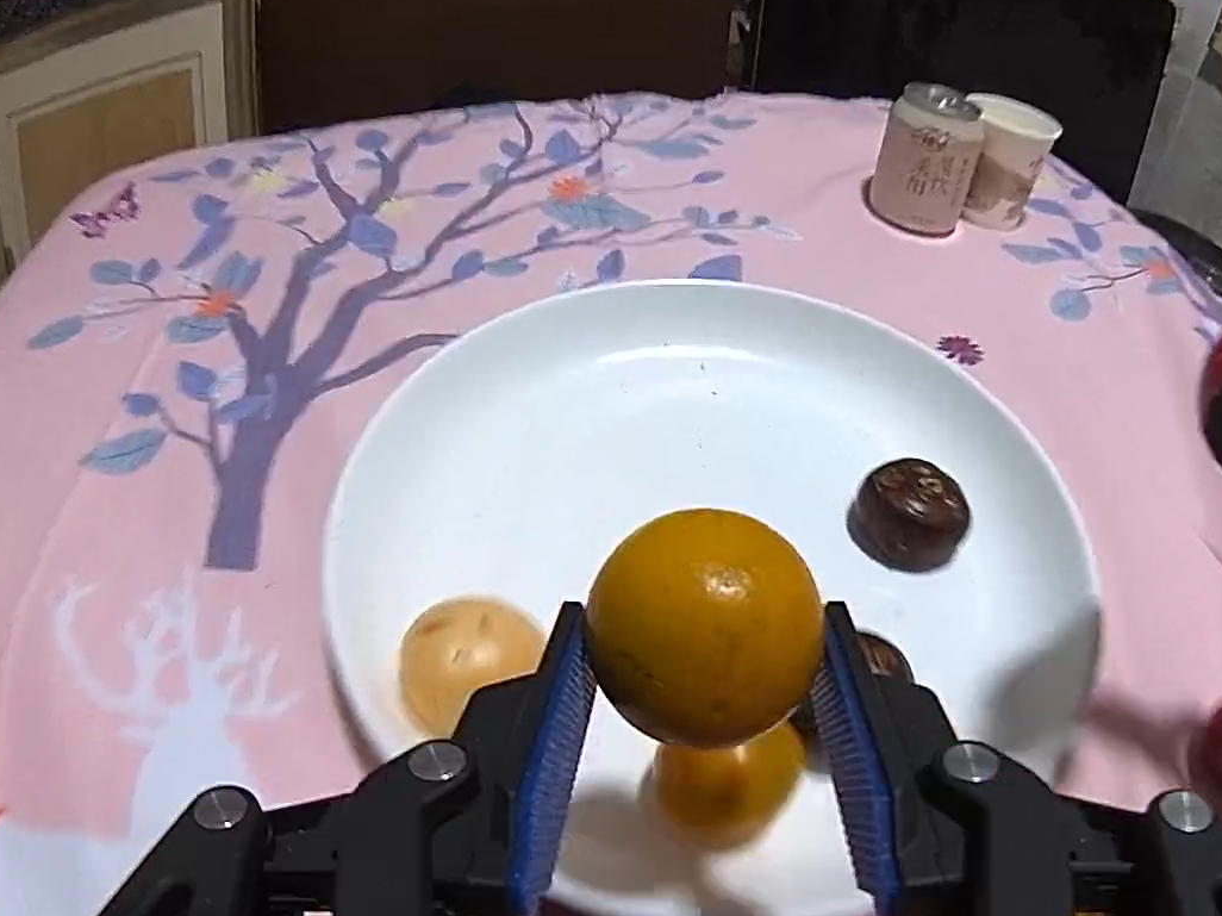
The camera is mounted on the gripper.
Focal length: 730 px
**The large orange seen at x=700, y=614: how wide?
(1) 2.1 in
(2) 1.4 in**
(2) 1.4 in

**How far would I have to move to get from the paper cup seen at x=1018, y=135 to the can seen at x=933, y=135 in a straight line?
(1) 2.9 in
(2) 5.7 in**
(1) 2.9 in

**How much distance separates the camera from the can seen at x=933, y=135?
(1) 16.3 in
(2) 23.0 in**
(1) 16.3 in

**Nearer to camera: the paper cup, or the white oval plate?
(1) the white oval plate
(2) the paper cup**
(1) the white oval plate

